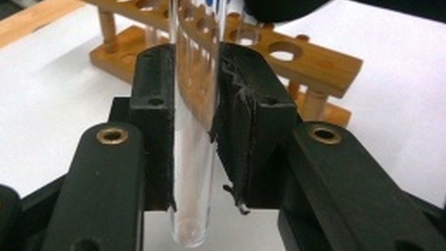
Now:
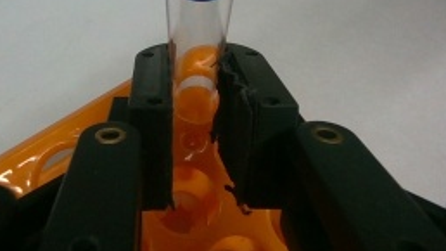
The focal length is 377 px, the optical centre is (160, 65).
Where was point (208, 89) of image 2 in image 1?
moved
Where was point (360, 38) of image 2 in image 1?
out of view
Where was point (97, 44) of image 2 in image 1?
out of view
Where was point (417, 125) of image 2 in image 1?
out of view
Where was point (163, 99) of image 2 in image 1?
on the gripper
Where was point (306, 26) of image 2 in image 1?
out of view
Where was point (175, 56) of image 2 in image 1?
on the gripper
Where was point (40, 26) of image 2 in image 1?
out of view
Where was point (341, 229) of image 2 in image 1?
on the gripper
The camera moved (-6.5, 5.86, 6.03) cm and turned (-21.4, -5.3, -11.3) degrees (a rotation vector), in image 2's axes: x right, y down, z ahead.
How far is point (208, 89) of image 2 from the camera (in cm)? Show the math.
Match in image 1: it moved, so can't triangulate
Depth by eye ≈ 8.9 cm
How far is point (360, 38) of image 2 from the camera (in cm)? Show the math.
Match in image 1: out of view, so can't triangulate
Depth by eye ≈ 18.8 cm
